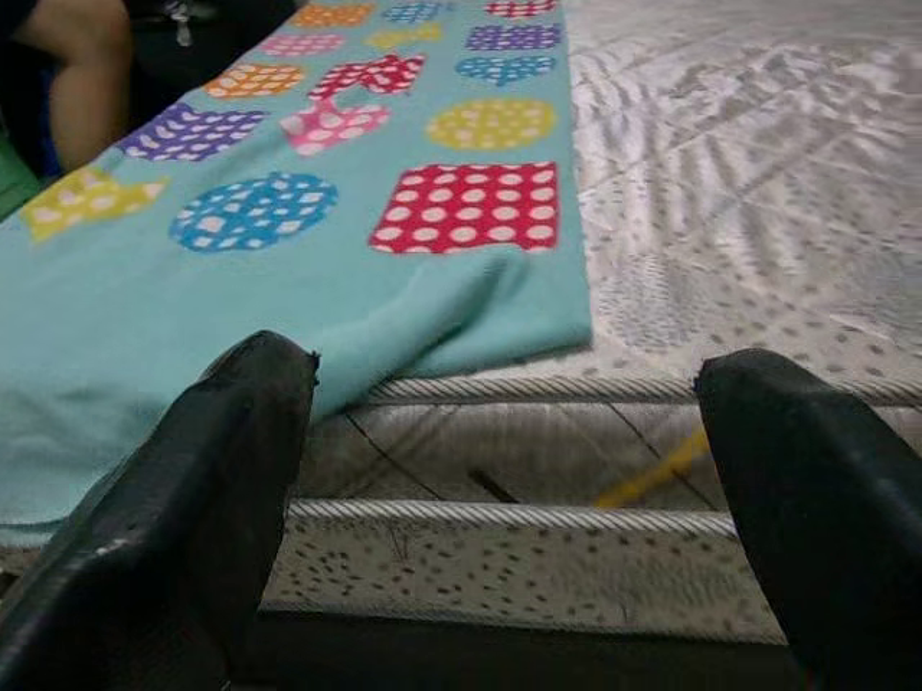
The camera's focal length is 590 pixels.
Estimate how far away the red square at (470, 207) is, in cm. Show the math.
Real span ≈ 13.2 cm
Opposite edges: (386, 209), (557, 206)
Apparent span = √((557 − 386)² + (209 − 206)²) = 171 px
Distance from the camera = focal length × real span ÷ apparent span = 590 × 13.2 ÷ 171 = 45.5 cm
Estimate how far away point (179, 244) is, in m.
0.436
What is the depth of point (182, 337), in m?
0.338
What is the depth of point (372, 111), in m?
0.634
